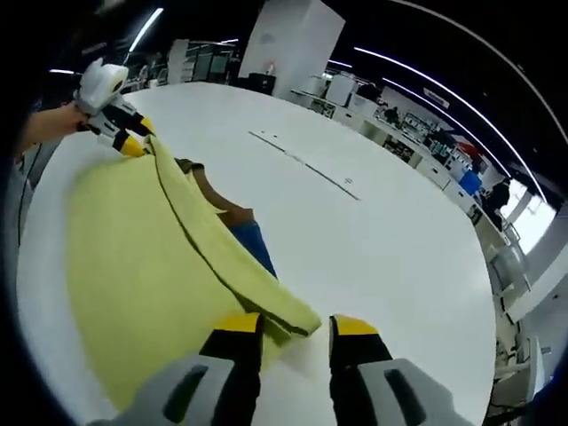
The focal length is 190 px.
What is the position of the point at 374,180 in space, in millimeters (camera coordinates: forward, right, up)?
(385, 185, 107)

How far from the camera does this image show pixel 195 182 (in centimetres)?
20.3

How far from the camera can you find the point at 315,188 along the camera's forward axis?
282mm

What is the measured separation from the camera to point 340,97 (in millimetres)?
1775

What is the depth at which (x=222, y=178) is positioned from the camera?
0.236m

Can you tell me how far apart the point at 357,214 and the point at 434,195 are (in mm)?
467

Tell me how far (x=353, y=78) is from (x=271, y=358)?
2.509 meters

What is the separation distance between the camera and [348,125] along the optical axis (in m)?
1.862

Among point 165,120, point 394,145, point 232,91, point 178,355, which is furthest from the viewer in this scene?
point 394,145

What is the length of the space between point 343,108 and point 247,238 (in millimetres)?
2208

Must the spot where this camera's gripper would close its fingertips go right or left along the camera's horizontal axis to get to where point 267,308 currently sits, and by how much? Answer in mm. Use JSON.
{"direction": "left", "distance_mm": 29}

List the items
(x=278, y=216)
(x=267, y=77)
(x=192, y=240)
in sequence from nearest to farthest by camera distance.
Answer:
(x=192, y=240) → (x=278, y=216) → (x=267, y=77)

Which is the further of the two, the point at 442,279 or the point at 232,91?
the point at 232,91

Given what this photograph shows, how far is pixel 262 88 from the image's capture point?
195.3cm

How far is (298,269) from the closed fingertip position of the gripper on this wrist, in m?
0.049

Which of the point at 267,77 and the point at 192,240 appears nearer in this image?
the point at 192,240

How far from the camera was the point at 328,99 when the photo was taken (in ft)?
6.110

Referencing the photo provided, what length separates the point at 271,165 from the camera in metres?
0.294

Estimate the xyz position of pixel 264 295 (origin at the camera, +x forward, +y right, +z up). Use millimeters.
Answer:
(126, -20, -48)

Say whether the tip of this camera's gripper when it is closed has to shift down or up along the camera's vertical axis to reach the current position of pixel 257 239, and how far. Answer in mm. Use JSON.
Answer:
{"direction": "up", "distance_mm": 45}

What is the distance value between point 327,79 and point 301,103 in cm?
58.2

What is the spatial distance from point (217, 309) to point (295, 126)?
1.783 ft

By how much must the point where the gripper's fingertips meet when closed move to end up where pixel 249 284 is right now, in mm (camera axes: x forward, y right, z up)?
(2, -42, 14)

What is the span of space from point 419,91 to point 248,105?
6.277 meters

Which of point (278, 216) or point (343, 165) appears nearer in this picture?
point (278, 216)

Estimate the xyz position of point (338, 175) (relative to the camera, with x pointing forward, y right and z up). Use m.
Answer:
(0.340, 0.087, 0.100)

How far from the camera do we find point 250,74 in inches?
74.14
